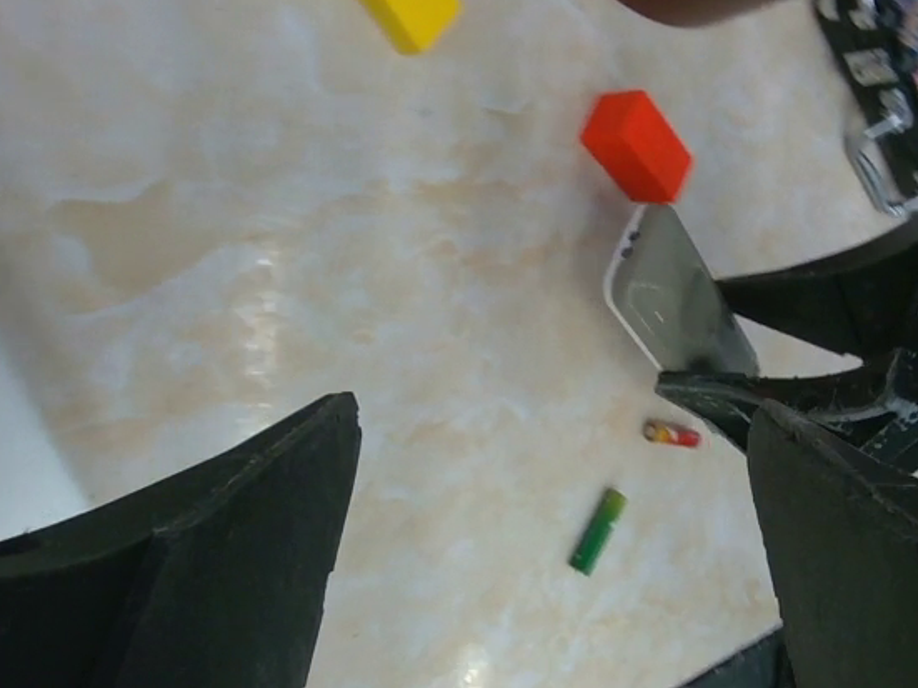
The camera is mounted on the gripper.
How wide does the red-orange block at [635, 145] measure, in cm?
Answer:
about 3.4 centimeters
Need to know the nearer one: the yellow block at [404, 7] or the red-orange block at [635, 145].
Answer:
the yellow block
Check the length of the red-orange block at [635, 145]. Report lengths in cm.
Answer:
about 5.6 centimeters
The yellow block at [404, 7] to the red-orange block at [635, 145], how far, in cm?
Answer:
about 11.5 centimeters
